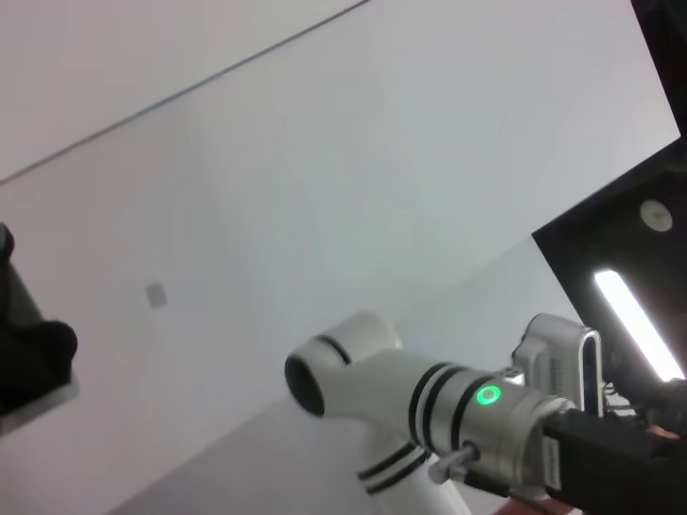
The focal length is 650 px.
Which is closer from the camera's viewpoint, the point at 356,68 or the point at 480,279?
the point at 356,68

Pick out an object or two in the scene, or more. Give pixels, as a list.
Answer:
- green ring [488, 396]

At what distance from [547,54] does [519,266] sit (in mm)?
700

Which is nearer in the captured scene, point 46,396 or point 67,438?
point 46,396

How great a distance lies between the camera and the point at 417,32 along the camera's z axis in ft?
2.776

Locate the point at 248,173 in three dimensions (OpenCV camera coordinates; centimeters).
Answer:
(-10.6, -10.7, 79.2)

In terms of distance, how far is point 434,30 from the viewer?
854 mm

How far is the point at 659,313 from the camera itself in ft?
11.974

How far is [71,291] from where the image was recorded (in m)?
0.740

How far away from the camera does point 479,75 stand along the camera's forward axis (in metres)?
0.880

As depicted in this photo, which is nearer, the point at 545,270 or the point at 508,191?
the point at 508,191

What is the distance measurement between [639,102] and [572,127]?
12.2cm

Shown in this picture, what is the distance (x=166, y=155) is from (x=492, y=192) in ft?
1.418

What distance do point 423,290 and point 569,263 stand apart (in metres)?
3.019

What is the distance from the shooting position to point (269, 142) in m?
0.797

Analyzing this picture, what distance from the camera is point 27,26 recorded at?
27.12 inches

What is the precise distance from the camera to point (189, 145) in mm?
768

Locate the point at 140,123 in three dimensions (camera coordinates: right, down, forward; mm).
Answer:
(-223, -156, 748)
